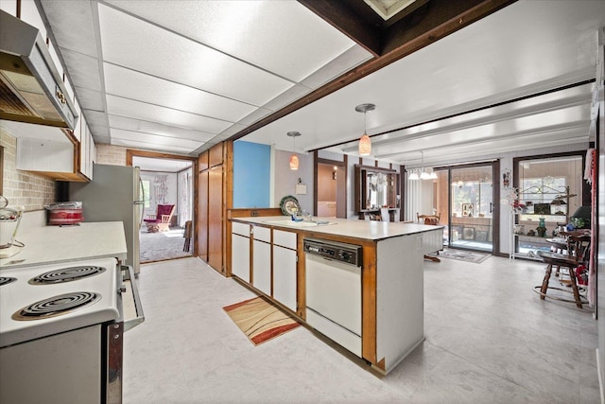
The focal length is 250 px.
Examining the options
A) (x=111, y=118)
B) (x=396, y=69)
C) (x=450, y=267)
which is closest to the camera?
(x=396, y=69)

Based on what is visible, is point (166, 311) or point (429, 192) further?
point (429, 192)

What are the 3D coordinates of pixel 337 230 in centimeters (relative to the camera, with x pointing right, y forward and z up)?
(32, 224, -26)

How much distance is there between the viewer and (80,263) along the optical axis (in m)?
1.21

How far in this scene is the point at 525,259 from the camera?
495 cm

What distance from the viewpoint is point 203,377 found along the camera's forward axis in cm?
171

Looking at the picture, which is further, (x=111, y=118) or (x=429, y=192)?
(x=429, y=192)

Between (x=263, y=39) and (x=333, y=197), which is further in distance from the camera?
(x=333, y=197)

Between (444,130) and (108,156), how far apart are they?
218 inches

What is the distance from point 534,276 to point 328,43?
15.6 feet

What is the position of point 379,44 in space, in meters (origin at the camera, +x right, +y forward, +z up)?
(0.53, 1.67, 1.07)

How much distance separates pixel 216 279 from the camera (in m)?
3.82

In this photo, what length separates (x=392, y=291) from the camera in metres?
1.85

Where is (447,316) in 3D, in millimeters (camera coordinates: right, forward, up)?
(1529, 2588, -1205)

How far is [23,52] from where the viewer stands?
790 millimetres

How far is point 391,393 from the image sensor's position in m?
1.58

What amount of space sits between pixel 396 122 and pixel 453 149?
2.55 m

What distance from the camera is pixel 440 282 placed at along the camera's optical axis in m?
3.68

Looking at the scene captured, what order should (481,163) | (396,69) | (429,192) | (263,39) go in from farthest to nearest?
(429,192) > (481,163) > (396,69) > (263,39)

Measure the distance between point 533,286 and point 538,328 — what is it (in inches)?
59.8

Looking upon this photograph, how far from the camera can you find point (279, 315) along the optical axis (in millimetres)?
2633

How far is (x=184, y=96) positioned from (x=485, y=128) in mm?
3945

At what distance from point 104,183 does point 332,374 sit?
389 centimetres
